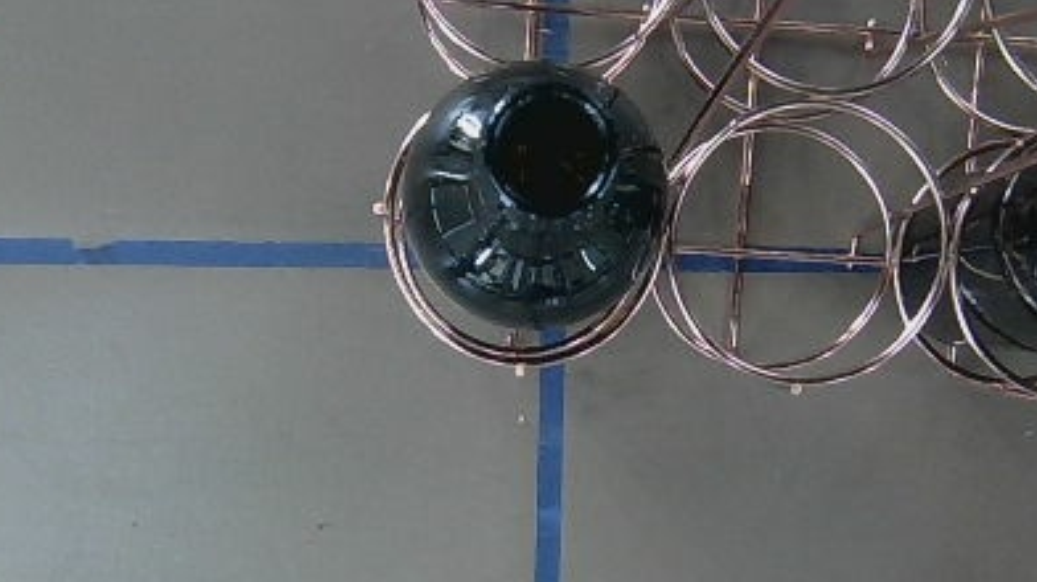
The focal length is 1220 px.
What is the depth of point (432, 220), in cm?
32.0
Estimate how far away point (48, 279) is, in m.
0.48
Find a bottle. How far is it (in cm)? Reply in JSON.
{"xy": [509, 255], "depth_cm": 31.1}
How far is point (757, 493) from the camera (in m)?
0.50
